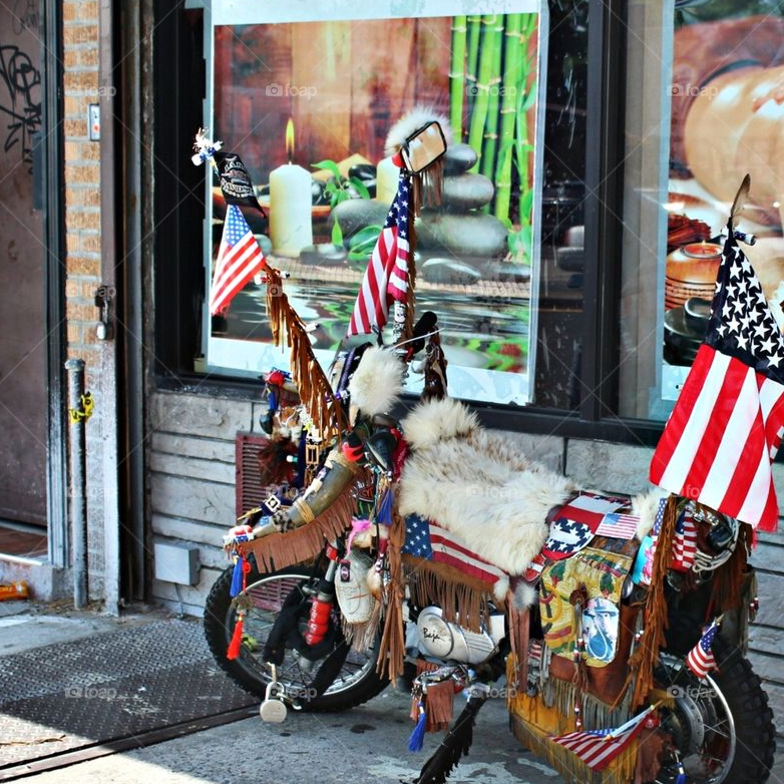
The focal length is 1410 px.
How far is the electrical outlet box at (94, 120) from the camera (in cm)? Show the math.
Endpoints: (94, 103), (94, 142)
Real size ≈ 20.1 cm
Apparent size = 142 - 103 = 39 px
Depth = focal length · real size / apparent size = 1410 · 20.1 / 39 = 726.7 cm
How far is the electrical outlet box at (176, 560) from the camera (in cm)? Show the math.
Endpoints: (153, 563), (200, 563)
Real size ≈ 24.7 cm
Apparent size = 200 - 153 = 47 px
Depth = focal length · real size / apparent size = 1410 · 24.7 / 47 = 741.0 cm
